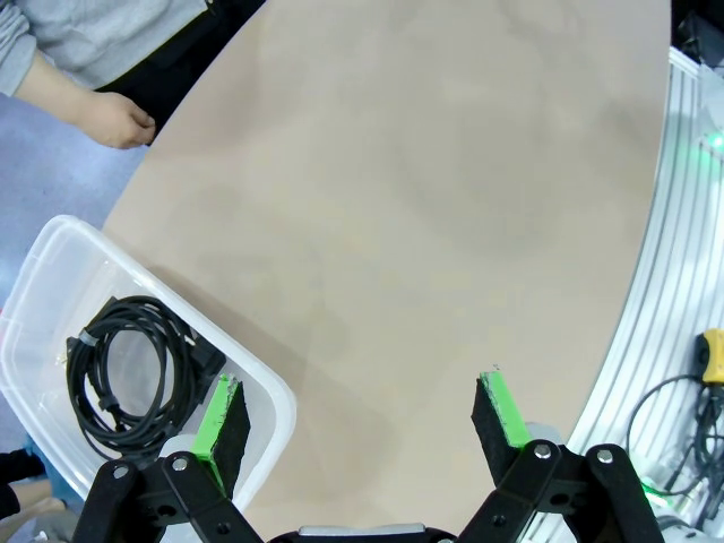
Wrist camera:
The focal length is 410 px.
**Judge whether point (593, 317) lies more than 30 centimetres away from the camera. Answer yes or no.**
Yes

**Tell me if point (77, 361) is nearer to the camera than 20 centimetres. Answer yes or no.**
No

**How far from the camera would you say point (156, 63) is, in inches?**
Somewhere near 21 inches.

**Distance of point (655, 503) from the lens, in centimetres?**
It's roughly 39 centimetres from the lens.

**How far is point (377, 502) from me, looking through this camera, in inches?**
That's 15 inches.

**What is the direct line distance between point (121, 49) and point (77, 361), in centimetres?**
Looks like 44 centimetres.

